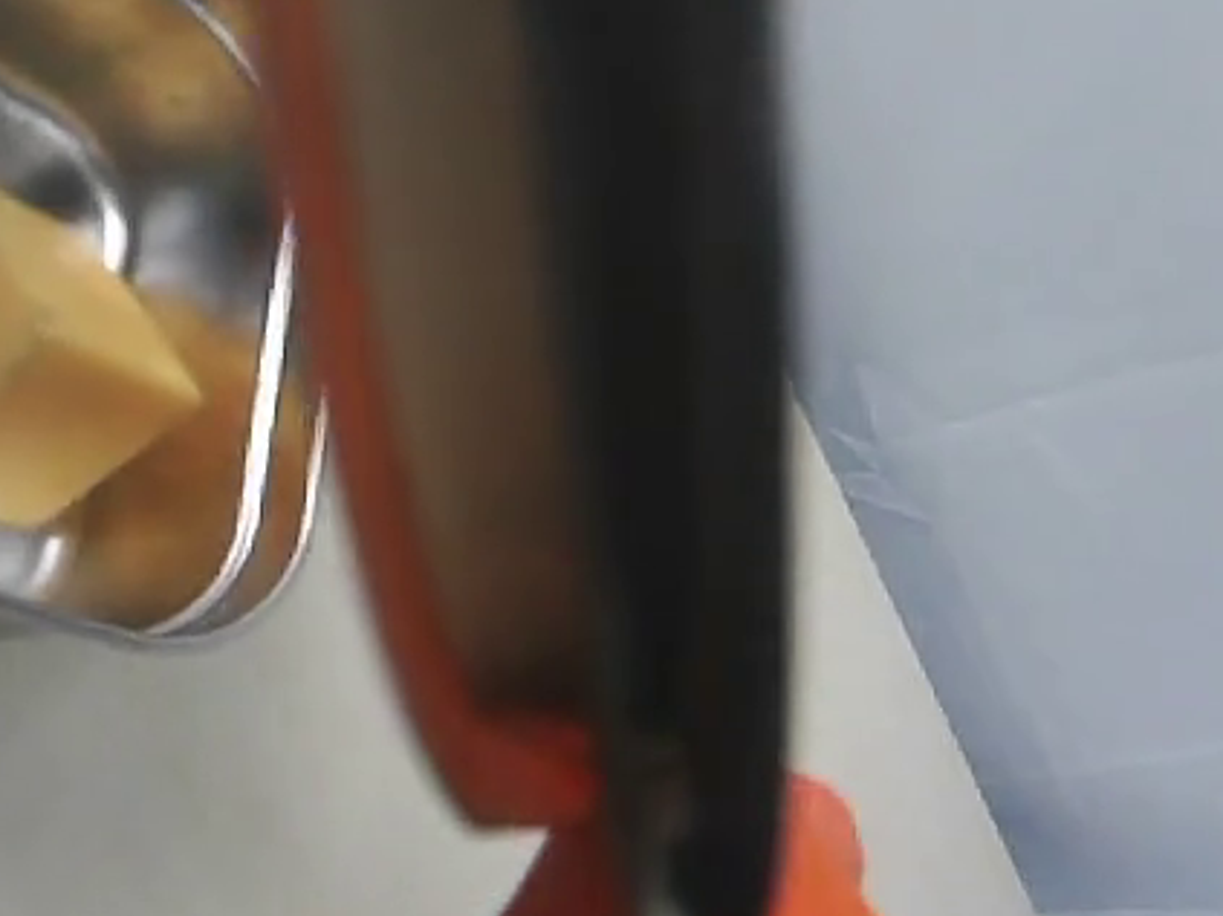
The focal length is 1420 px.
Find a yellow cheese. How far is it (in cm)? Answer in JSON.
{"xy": [41, 379], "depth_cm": 26.2}
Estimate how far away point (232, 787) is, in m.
0.33
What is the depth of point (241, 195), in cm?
31.7
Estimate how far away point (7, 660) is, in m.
0.28
